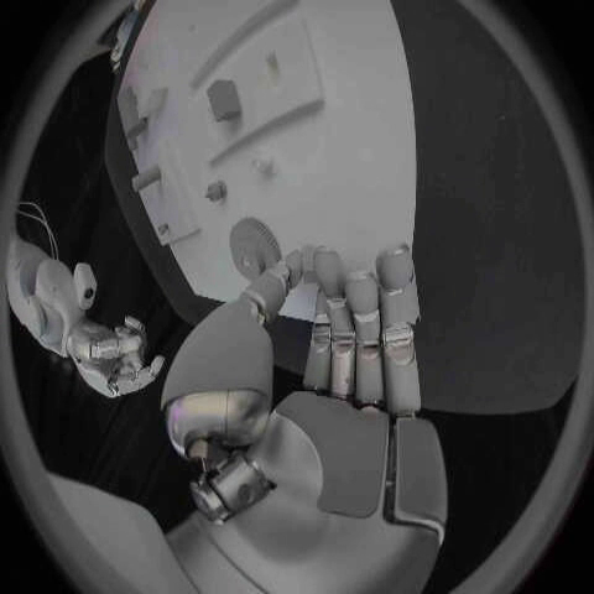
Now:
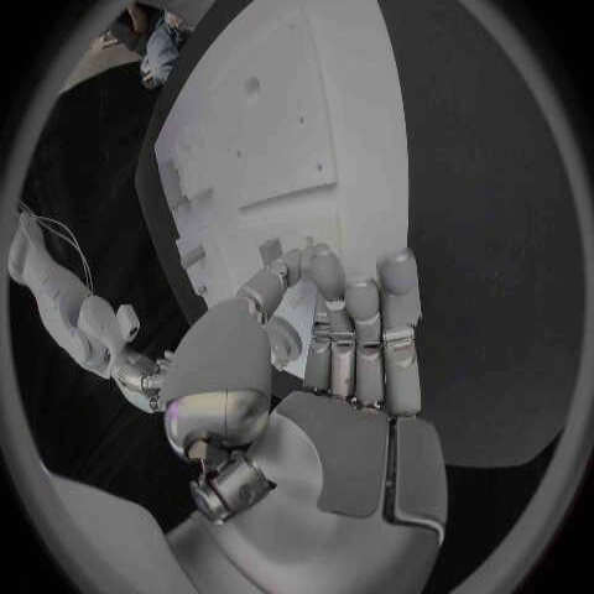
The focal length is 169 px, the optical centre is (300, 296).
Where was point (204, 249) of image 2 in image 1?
[162, 171]
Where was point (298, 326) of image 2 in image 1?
[272, 222]
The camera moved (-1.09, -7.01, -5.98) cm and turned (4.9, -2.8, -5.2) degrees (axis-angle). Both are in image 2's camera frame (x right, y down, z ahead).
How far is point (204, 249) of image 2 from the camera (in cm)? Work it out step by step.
In image 1: (162, 171)
Lens distortion: too large to triangulate
Depth ≈ 21.8 cm
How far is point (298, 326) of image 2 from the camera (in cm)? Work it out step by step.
In image 1: (272, 222)
Lens distortion: too large to triangulate
Depth ≈ 20.6 cm
